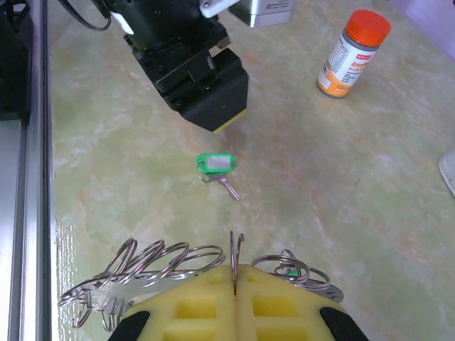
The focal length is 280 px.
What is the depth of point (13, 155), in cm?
28.8
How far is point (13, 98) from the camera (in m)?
0.313
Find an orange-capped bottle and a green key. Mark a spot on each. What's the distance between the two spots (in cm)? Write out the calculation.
Orange-capped bottle: at (367, 28), depth ≈ 33.2 cm
Green key: at (210, 163), depth ≈ 30.3 cm
Difference across the image ≈ 24.9 cm
Depth difference = 33.2 - 30.3 = 2.9 cm
Straight-line distance = sqrt(difference across the image^2 + depth difference^2) = sqrt(24.9^2 + 2.9^2) = 25.1 cm
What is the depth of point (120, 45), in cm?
40.6
